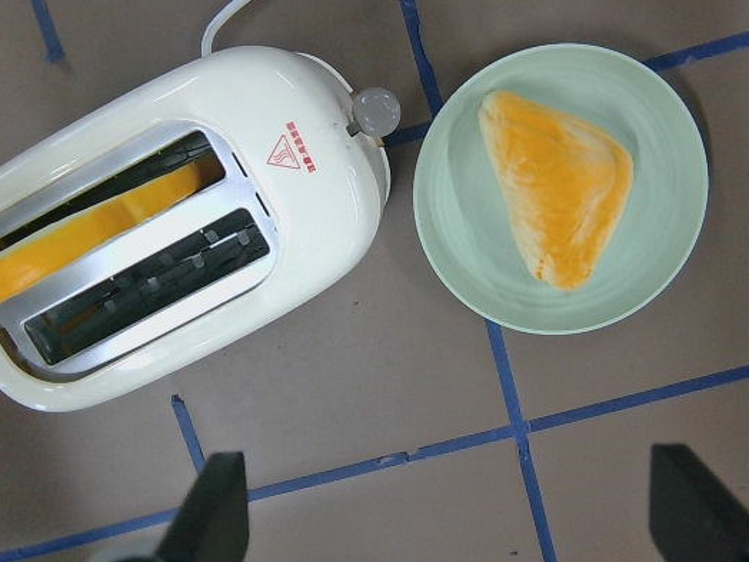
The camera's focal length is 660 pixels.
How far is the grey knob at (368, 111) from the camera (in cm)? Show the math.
Physical span ~ 2.4 cm
Opposite edges: (352, 110), (400, 114)
Apparent span = sqrt((400 - 352)**2 + (114 - 110)**2) = 48 px
Distance = focal length * physical span / apparent span = 660 * 2.4 / 48 = 33.0 cm
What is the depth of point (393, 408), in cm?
50.3
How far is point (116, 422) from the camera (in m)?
0.51
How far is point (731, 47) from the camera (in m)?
0.45
